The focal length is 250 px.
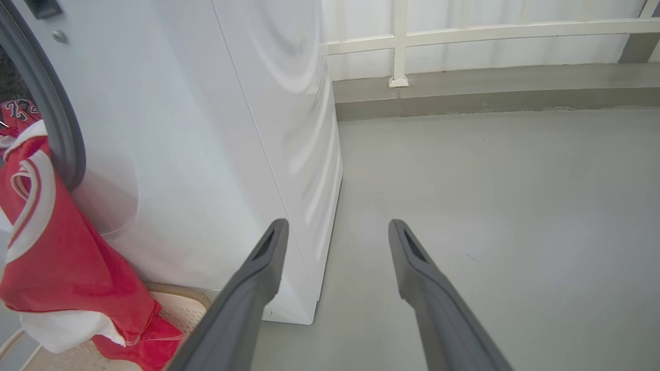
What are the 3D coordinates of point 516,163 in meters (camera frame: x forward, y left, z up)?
(0.692, -0.522, 0.121)

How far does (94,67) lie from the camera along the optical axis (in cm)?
17.6

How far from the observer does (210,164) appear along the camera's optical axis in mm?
204

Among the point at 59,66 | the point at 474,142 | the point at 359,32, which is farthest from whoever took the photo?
the point at 359,32

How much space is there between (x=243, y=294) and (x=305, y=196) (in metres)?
0.325

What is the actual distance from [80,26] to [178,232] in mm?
193

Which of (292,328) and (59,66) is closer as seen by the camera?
(59,66)

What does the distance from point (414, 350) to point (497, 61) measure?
4.022 ft

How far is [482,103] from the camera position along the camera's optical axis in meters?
0.899

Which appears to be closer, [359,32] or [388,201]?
[388,201]

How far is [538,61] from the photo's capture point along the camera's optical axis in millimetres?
1026

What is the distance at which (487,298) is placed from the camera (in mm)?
443

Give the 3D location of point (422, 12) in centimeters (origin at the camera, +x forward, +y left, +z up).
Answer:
(92.7, -35.2, 72.7)

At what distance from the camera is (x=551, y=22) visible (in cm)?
83.8

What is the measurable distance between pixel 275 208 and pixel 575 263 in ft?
1.863

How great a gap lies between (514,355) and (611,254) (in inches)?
12.22

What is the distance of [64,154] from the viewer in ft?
0.804

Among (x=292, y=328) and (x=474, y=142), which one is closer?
(x=292, y=328)

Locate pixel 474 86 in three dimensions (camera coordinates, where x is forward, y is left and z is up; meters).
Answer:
(0.934, -0.547, 0.449)

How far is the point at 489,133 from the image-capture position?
2.686 feet

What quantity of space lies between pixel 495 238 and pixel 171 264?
592 millimetres

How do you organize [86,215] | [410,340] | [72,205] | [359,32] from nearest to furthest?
[72,205], [86,215], [410,340], [359,32]

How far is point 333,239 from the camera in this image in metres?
0.590
